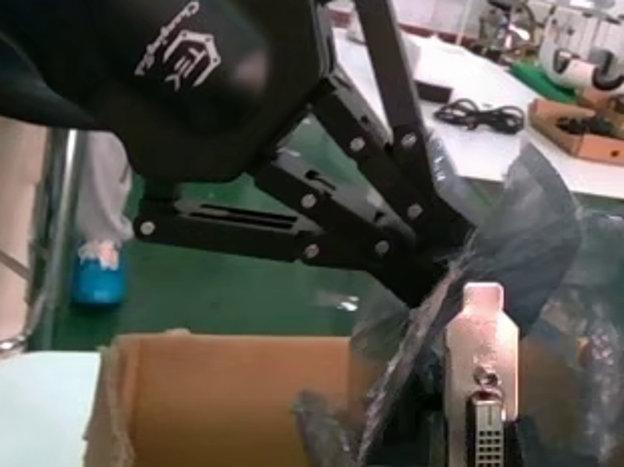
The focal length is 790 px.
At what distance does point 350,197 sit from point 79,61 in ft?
0.30

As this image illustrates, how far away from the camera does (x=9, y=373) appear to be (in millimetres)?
675

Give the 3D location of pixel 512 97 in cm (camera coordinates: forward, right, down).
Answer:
(185.2, 48.7, -33.0)

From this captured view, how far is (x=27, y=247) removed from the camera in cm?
143.0

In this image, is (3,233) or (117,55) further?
(3,233)

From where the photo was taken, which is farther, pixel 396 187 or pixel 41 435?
pixel 41 435

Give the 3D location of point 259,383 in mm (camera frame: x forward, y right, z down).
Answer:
(475, -28, 86)

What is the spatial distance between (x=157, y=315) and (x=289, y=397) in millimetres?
1679

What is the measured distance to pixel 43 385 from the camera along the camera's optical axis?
0.67m

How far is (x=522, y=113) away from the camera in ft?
5.64

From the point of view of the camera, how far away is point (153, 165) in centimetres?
25.2

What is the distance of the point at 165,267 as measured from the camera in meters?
2.37

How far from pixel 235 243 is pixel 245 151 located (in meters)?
0.03

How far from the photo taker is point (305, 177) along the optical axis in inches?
10.30

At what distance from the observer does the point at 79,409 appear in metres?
0.65

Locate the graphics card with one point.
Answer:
(482, 431)

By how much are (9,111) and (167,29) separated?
0.90 m

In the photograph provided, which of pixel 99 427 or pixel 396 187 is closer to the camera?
pixel 396 187
